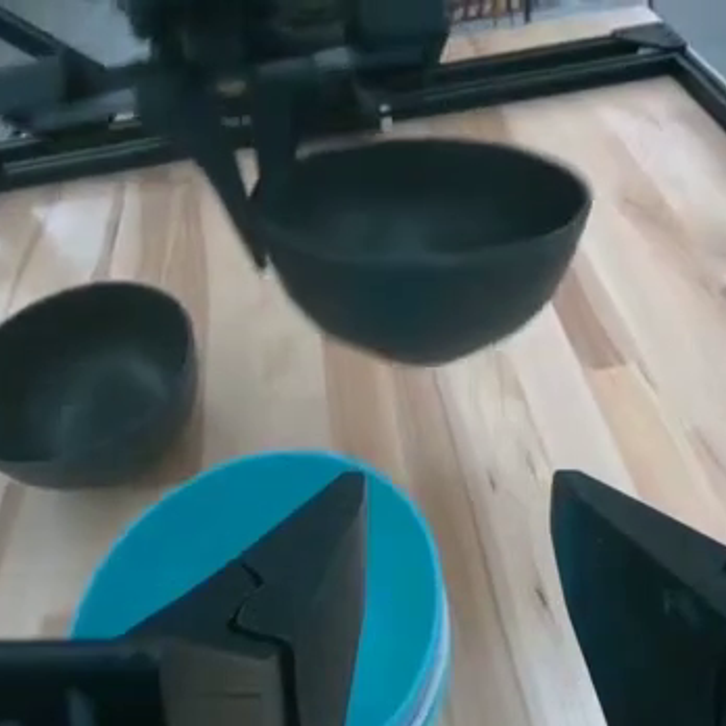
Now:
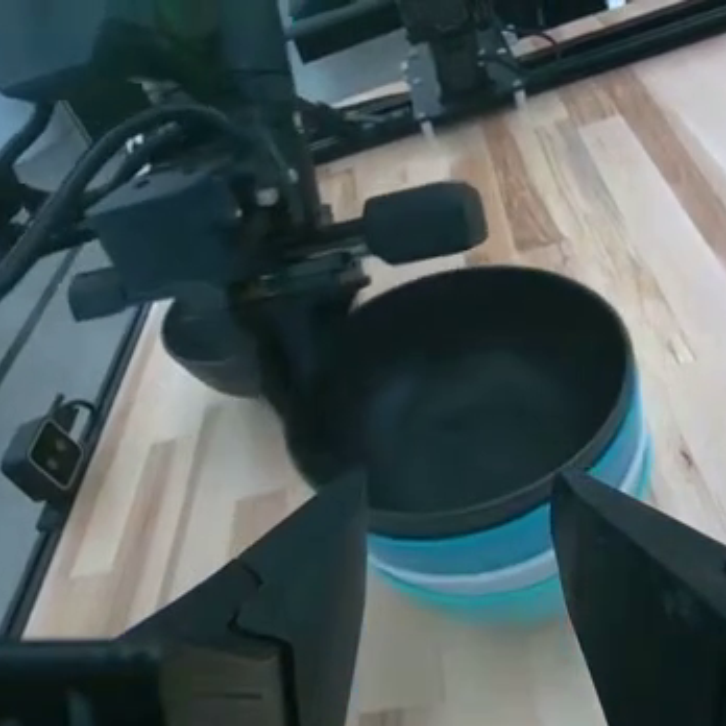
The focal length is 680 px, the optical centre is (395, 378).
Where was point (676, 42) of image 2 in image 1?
[545, 90]
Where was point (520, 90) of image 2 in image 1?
[387, 117]
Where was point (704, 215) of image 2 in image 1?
[565, 305]
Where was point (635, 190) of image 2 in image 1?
hidden
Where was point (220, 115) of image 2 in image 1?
moved
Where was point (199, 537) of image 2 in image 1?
out of view
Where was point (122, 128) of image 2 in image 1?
moved
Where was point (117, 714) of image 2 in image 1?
on the gripper
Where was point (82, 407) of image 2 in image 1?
out of view
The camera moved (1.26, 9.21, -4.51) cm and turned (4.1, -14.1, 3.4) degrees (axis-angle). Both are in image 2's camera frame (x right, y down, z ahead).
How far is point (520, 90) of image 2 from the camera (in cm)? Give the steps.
Same point in image 1: (387, 117)
Lens distortion: small
Corrected for the turn = (387, 117) rotated by (-4.1, 14.1, -3.4) degrees = (541, 162)
Shift in y = 162 - 90 = 72 px
Pixels from centre = 162 - 378 = -216 px
Depth = (focal length · move down - pixels from centre · move ahead) / shift = (680 · 9.21 - (-216) · (-4.51)) / 72 = (6262.8 - 974.16) / 72 = 5288.64 / 72 = 73.5 cm
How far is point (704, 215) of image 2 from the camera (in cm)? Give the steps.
Same point in image 1: (565, 305)
Lens distortion: small
Corrected for the turn = (565, 305) rotated by (-4.1, 14.1, -3.4) degrees = (753, 333)
Shift in y = 333 - 215 = 118 px
Pixels from centre = 333 - 378 = -45 px
Depth = (focal length · move down - pixels from centre · move ahead) / shift = (680 · 9.21 - (-45) · (-4.51)) / 118 = (6262.8 - 202.95) / 118 = 6059.85 / 118 = 51.4 cm
